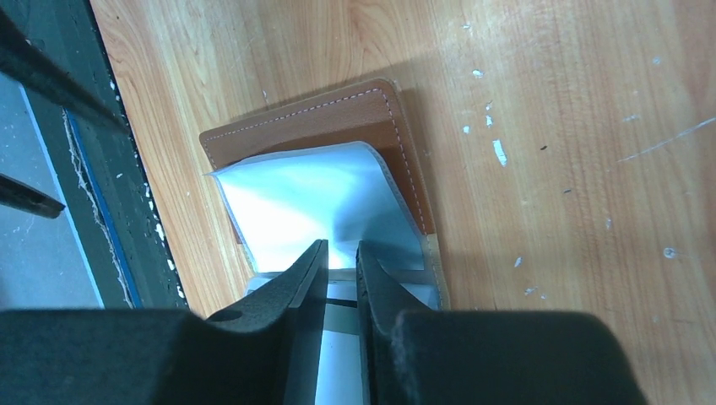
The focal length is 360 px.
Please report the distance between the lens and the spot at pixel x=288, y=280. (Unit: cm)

9.9

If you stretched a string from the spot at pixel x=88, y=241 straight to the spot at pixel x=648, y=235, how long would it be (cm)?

35.5

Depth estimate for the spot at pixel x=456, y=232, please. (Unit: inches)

5.2

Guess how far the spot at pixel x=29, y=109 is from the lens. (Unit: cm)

28.8

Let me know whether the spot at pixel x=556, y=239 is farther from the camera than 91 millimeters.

Yep.

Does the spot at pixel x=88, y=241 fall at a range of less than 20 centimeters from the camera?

Nope.

